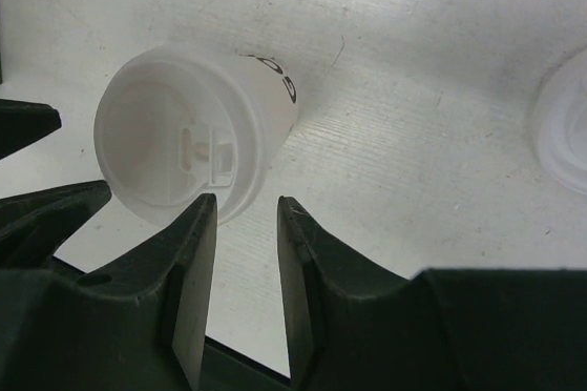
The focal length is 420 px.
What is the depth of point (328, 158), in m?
0.293
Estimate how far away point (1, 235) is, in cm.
13.1
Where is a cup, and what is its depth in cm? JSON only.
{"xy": [193, 121], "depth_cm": 17.8}
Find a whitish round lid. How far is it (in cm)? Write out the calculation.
Pixel: (562, 126)
Edges: (562, 66), (562, 183)
Span in pixels = 183 - 66 = 117 px
True span ≈ 6.4 cm
Depth = focal length * true span / span in pixels = 420 * 6.4 / 117 = 23.0 cm
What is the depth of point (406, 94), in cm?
25.9
